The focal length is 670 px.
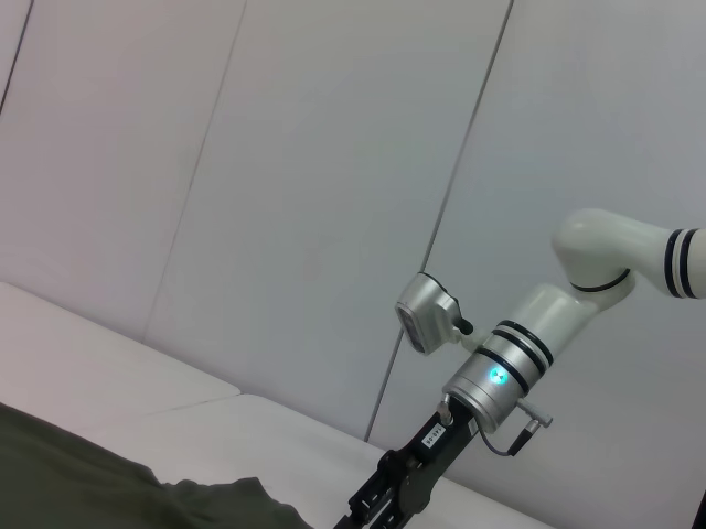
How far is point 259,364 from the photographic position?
0.927 metres

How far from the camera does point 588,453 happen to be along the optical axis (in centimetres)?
77.6

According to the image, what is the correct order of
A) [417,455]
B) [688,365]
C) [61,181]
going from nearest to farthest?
1. [417,455]
2. [688,365]
3. [61,181]

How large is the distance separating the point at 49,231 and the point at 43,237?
13 mm

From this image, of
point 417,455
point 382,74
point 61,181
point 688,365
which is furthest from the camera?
point 61,181

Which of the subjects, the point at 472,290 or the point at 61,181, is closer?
the point at 472,290

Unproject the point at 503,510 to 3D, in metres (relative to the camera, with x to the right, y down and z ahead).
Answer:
(0.180, 0.277, 0.772)

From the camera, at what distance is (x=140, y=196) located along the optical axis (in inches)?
39.60

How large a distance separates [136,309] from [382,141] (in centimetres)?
44.2

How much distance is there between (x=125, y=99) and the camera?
102.0 cm

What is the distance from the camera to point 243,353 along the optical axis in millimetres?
937

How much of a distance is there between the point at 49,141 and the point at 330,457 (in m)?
0.682

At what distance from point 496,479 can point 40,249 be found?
76.2 centimetres

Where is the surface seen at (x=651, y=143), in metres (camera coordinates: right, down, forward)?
(0.345, -0.141, 0.766)

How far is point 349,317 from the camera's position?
2.902ft

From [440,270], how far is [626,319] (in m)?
0.219

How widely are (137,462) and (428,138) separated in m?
0.515

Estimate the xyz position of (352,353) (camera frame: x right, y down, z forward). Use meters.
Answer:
(0.009, 0.112, 0.880)

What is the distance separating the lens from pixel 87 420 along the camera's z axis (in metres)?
0.648

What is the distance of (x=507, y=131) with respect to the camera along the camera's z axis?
0.822 m

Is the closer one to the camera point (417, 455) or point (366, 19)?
point (417, 455)

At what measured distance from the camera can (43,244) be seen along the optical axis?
3.486 feet
